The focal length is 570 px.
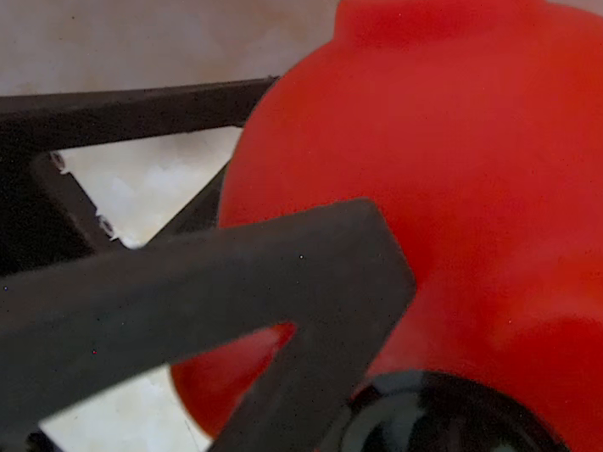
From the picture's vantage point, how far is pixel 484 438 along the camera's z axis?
8.5cm

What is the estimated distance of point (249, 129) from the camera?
100mm

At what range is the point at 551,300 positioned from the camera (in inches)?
2.78

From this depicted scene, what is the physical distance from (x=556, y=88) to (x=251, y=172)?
5.0 centimetres

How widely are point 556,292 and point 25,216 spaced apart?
0.128m

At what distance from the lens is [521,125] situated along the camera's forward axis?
76mm

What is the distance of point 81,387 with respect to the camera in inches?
2.73

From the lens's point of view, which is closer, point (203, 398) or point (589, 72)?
point (589, 72)

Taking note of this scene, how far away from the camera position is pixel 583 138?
75 mm

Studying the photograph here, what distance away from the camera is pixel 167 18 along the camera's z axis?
213 mm

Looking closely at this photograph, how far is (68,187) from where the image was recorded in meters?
0.161

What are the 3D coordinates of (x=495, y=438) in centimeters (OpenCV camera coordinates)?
(2.8, 2.8, 8.3)

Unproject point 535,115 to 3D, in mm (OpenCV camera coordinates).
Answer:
(33, -15, 76)

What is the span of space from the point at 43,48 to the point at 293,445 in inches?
8.21

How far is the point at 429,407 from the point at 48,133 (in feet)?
0.354

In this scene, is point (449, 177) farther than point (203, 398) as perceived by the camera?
No

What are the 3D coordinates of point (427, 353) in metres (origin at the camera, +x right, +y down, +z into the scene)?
(0.018, 0.017, 0.083)

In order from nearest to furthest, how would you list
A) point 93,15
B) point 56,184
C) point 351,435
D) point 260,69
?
1. point 351,435
2. point 56,184
3. point 260,69
4. point 93,15

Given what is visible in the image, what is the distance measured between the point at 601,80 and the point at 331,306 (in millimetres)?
51

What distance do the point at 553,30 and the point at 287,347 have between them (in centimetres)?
6.1

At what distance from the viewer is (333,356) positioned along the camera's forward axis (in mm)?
80

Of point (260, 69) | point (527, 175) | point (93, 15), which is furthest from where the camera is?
point (93, 15)
